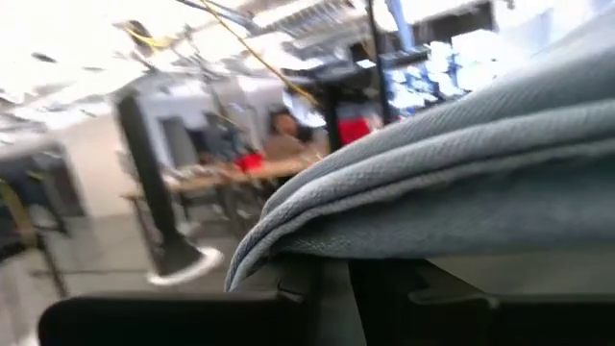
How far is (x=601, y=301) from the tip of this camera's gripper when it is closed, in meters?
0.079

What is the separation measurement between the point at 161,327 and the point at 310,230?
0.141 ft

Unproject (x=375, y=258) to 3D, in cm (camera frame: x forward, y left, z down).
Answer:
(7.2, -1.5, 1.9)

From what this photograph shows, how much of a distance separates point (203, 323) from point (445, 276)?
4.9cm

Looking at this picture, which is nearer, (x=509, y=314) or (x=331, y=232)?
(x=509, y=314)

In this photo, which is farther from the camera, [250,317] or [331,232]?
[331,232]

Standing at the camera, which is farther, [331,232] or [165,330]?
[331,232]

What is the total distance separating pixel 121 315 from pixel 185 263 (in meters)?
1.908

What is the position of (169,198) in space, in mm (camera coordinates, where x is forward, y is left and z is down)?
(1694, 767, 122)

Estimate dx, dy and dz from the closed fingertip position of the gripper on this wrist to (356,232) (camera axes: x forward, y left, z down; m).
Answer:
(-0.038, -0.001, -0.006)

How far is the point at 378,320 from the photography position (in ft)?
0.240

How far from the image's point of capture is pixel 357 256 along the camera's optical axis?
71 millimetres

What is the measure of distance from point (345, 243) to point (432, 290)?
0.070 ft

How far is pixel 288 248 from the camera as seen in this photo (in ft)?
0.244

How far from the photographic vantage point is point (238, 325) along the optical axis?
0.035 meters

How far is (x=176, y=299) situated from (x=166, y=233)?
73.41 inches

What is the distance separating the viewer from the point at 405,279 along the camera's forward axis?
62 mm

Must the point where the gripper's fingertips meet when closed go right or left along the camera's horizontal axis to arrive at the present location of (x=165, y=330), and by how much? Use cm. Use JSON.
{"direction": "left", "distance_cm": 2.6}

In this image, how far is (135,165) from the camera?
1.637m

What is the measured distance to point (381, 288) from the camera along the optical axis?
2.73 inches

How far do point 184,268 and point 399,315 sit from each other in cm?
189.4

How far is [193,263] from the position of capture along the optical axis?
1765 mm

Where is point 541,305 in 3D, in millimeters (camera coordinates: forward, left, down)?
(34, -26, 14)

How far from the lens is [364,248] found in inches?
2.78
